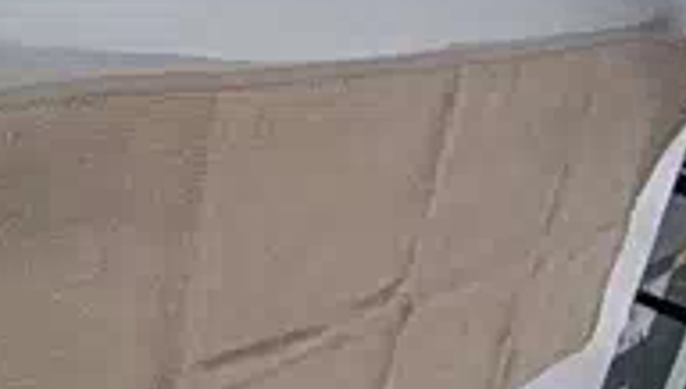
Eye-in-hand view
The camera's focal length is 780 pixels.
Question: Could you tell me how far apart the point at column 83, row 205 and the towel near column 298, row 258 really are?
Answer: 154 mm

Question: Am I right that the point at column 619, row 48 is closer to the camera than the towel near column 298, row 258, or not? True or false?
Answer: false

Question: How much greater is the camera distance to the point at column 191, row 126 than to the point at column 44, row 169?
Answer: 52 mm

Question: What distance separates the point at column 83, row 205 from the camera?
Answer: 302 mm

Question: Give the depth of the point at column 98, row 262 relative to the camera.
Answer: 318 mm

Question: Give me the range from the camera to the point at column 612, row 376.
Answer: 4402 mm

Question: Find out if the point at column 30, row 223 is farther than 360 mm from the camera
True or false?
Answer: false

